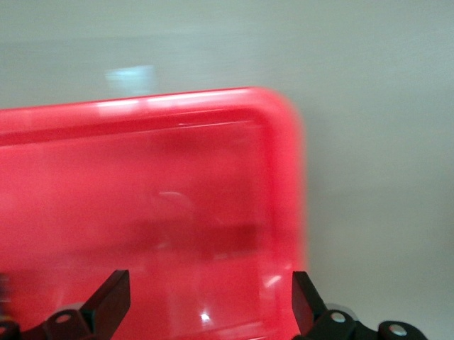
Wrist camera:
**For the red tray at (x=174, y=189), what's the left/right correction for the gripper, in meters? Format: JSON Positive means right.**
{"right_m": -0.033}

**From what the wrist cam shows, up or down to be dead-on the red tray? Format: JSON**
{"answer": "up"}

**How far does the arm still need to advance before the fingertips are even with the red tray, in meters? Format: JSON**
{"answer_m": 0.057}

